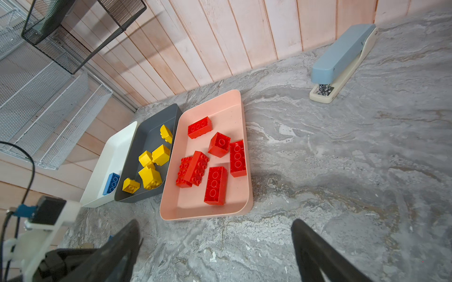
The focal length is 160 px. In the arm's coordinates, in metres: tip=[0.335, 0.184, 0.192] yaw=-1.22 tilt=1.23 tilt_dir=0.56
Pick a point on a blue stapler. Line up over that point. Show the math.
Blue stapler: at (333, 68)
Spot straight below the gripper: (281, 256)
Error right in the picture ≈ 0.154 m
Error up in the picture ≈ 0.215 m
Picture right, in the arm's axes = (cos(yaw), sin(yaw)) = (cos(-1.22), sin(-1.22)) = (0.344, -0.939)
Picture up, in the arm's axes = (-sin(yaw), cos(yaw)) = (0.939, 0.344)
Move = error right × picture right + error up × picture up = 0.154 × (0.344, -0.939) + 0.215 × (0.939, 0.344) = (0.255, -0.071) m
Goal = tip + move = (0.335, 0.184) + (0.255, -0.071) = (0.590, 0.113) m
Distance to move = √(0.255² + (-0.071)²) = 0.265 m
Lined up before moving (within 0.02 m)? 0.265 ≥ 0.02, so no
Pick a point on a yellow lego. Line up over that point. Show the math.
Yellow lego: at (165, 133)
Spot straight below the gripper: (281, 256)
Error right in the picture ≈ -0.242 m
Error up in the picture ≈ 0.288 m
Picture right, in the arm's axes = (cos(yaw), sin(yaw)) = (cos(-1.22), sin(-1.22)) = (0.344, -0.939)
Picture up, in the arm's axes = (-sin(yaw), cos(yaw)) = (0.939, 0.344)
Move = error right × picture right + error up × picture up = -0.242 × (0.344, -0.939) + 0.288 × (0.939, 0.344) = (0.187, 0.326) m
Goal = tip + move = (0.335, 0.184) + (0.187, 0.326) = (0.522, 0.510) m
Distance to move = √(0.187² + 0.326²) = 0.376 m
Lined up before moving (within 0.02 m)? 0.376 ≥ 0.02, so no
